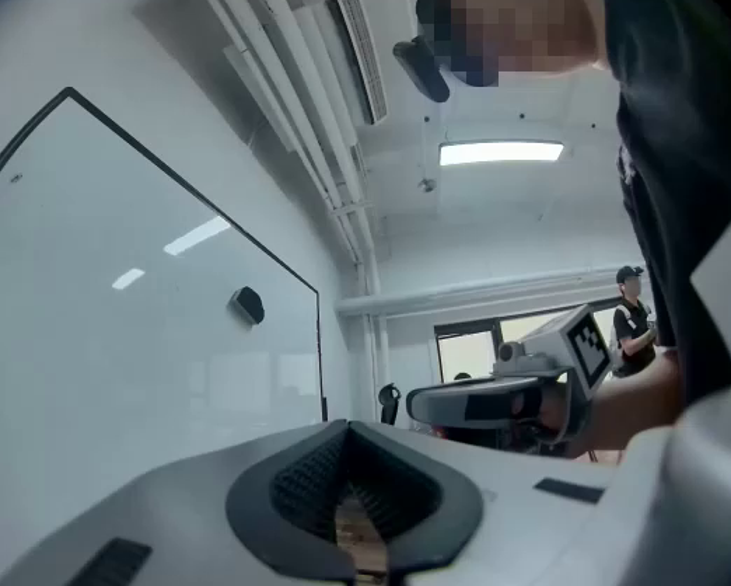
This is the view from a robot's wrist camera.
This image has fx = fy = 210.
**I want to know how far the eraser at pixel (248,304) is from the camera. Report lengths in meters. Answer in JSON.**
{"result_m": 0.551}

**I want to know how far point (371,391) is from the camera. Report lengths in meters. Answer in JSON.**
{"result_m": 2.366}

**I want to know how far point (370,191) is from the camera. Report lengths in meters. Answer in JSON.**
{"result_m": 2.488}

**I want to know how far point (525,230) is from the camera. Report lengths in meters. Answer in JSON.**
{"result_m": 2.814}

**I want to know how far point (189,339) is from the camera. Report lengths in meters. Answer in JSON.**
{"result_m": 0.368}

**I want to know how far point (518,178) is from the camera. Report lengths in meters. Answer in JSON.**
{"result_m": 2.383}

